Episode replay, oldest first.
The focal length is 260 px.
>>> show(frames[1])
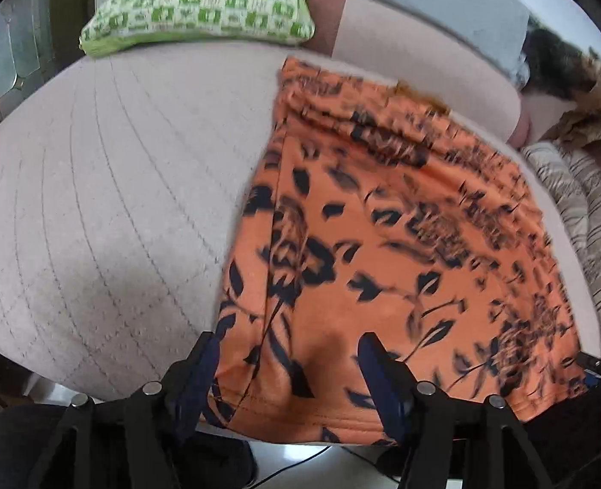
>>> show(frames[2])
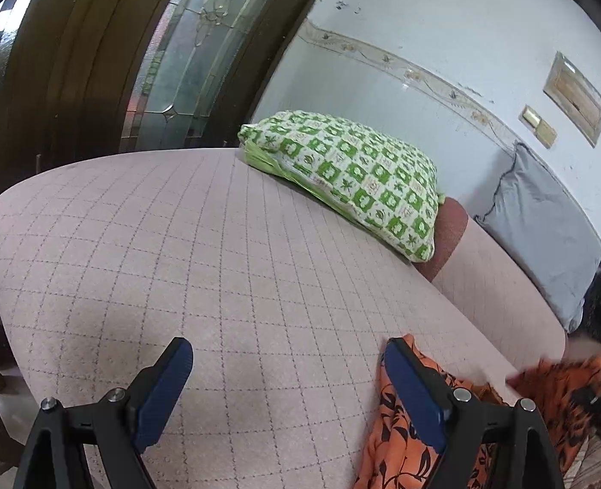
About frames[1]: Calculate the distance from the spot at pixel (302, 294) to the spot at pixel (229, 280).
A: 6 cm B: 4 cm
B
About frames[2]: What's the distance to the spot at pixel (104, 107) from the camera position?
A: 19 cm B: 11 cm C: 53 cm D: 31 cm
C
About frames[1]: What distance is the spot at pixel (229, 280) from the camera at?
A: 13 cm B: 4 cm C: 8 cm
A
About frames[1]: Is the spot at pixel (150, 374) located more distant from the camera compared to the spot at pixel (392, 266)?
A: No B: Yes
A
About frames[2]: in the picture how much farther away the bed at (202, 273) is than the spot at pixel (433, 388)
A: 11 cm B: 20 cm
B
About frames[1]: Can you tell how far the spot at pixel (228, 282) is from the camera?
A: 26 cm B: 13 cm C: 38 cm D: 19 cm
B
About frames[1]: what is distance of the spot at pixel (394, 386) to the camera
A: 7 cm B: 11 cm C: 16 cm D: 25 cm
A
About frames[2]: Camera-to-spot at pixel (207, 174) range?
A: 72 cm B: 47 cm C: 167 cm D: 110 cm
B
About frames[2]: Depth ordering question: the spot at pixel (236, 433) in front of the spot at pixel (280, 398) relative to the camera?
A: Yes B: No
A
